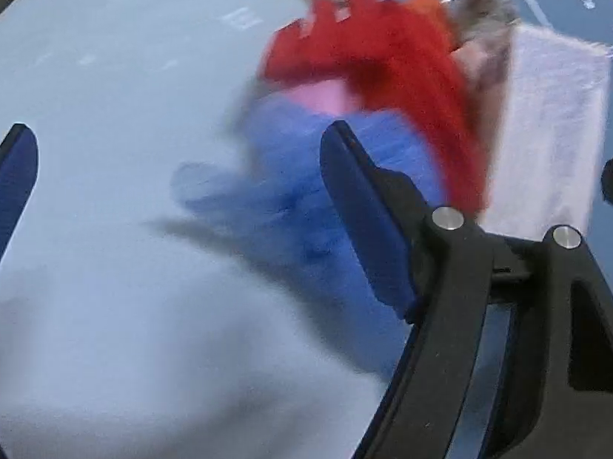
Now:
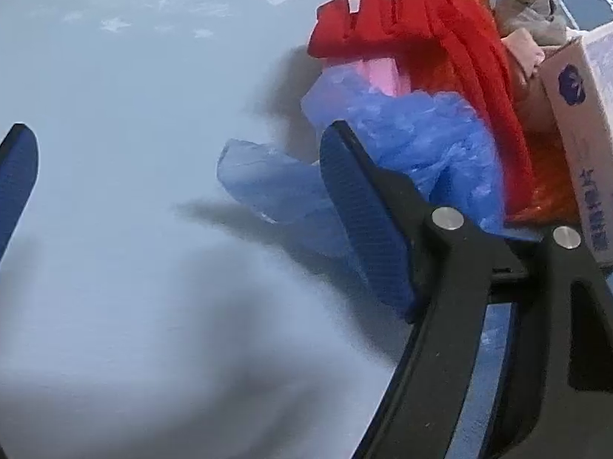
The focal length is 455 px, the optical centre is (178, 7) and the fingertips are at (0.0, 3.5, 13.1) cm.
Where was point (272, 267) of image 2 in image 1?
[234, 278]
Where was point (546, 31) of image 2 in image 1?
[499, 40]
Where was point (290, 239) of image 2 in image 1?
[246, 251]
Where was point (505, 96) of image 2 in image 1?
[451, 109]
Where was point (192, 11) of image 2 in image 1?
[165, 40]
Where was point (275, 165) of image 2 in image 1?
[231, 184]
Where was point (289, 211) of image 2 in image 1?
[242, 225]
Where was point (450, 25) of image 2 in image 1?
[398, 44]
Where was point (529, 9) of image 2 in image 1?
[485, 20]
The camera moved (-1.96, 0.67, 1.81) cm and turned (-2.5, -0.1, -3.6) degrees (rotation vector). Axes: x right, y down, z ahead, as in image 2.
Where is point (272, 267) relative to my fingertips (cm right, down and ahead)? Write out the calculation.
Match in image 1: (234, 278)
Lens distortion: too large to triangulate
Estimated depth ≈ 15.1 cm
Right of the camera ≈ 3.6 cm
Down from the camera ≈ 10.0 cm
From the fingertips = (right, down, depth) - fingertips = (3.6, 10.0, 15.1) - (0.0, 3.5, 13.1) = (3.6, 6.5, 2.0) cm
Between the fingers? no
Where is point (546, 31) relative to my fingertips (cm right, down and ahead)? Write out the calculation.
Match in image 1: (499, 40)
Lens distortion: too large to triangulate
Estimated depth ≈ 18.2 cm
Right of the camera ≈ 19.5 cm
Down from the camera ≈ 1.3 cm
From the fingertips = (right, down, depth) - fingertips = (19.5, 1.3, 18.2) - (0.0, 3.5, 13.1) = (19.5, -2.2, 5.1) cm
Between the fingers? no
